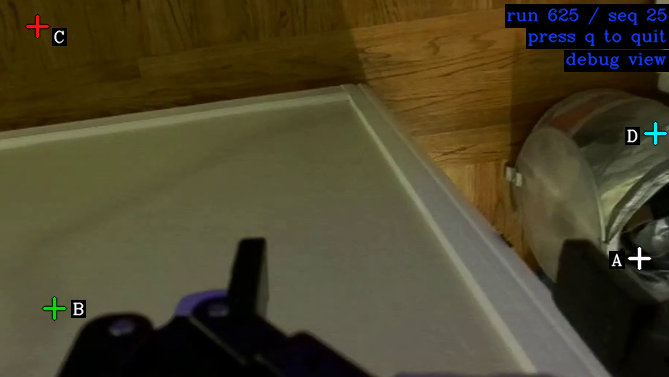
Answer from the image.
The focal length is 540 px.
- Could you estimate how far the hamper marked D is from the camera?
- 4.1 ft
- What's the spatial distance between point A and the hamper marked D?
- 1.0 ft
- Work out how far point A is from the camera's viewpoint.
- 4.2 ft
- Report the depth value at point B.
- 1.9 ft
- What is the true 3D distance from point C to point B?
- 3.5 ft
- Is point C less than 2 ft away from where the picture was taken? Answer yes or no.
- no
